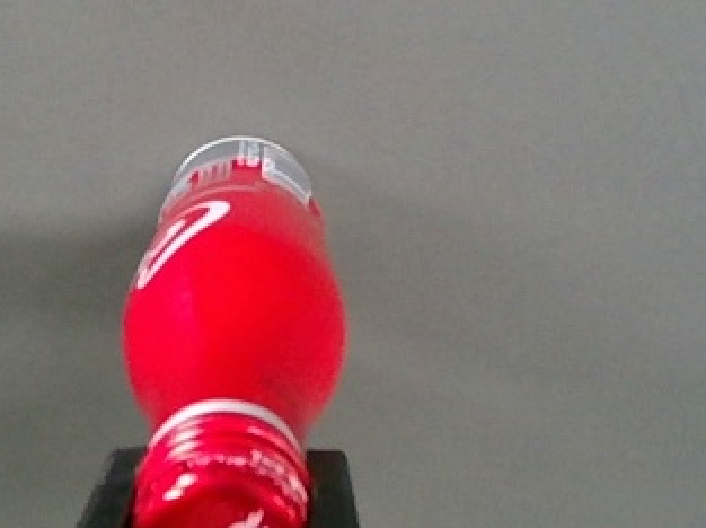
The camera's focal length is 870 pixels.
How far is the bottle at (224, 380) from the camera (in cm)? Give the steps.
Physical span: about 4.1 cm
Endpoints: (131, 380), (337, 380)
Apparent span = 337 - 131 = 206 px
Distance from the camera = focal length * physical span / apparent span = 870 * 4.1 / 206 = 17.3 cm
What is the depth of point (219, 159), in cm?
26.6
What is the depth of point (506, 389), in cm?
32.1
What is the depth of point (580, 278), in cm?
31.0
